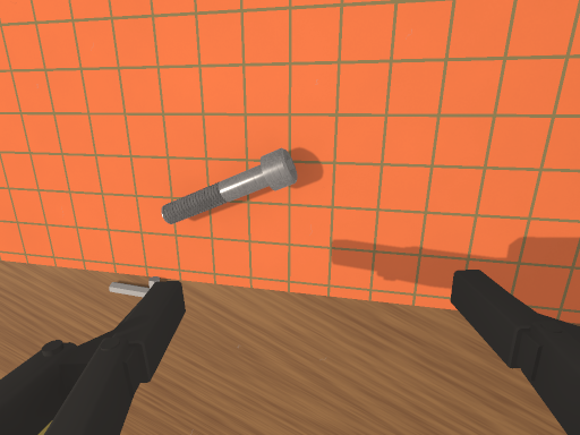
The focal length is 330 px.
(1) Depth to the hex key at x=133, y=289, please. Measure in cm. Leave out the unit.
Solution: 20.9
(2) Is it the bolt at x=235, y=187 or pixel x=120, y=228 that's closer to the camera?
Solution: bolt at x=235, y=187
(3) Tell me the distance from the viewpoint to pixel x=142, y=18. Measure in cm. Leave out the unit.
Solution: 16.4
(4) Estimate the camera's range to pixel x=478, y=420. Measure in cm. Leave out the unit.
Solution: 19.3
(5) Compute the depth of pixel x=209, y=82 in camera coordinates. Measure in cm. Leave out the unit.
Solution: 16.6
